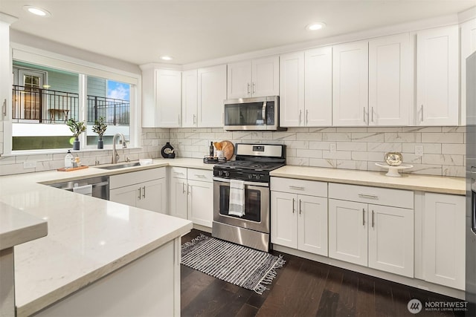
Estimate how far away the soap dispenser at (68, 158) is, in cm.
296.7
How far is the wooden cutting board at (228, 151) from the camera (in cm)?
384.0
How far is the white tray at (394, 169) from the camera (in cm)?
255.1
